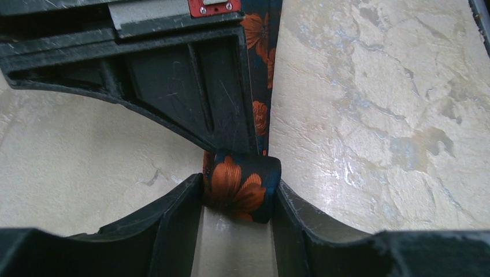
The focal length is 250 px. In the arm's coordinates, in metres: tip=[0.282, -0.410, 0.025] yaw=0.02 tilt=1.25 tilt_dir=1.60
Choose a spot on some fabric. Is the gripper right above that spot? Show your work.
Fabric: pixel (242, 176)
Spot straight below the gripper: (235, 180)
Offset right in the picture ~ 0.004 m
Offset up in the picture ~ -0.005 m
Picture right, in the arm's axes = (cos(yaw), sin(yaw)) = (cos(0.02), sin(0.02)) = (1.000, 0.020)
Picture up, in the arm's axes = (-sin(yaw), cos(yaw)) = (-0.020, 1.000)
Move = offset right * picture right + offset up * picture up = 0.004 * (1.000, 0.020) + (-0.005) * (-0.020, 1.000) = (0.004, -0.005) m
Target = tip + move = (0.282, -0.410) + (0.004, -0.005) = (0.286, -0.415) m
Length of the move = sqrt(0.004**2 + (-0.005)**2) = 0.006 m
Lined up (within 0.02 m)? 0.006 < 0.02, so yes
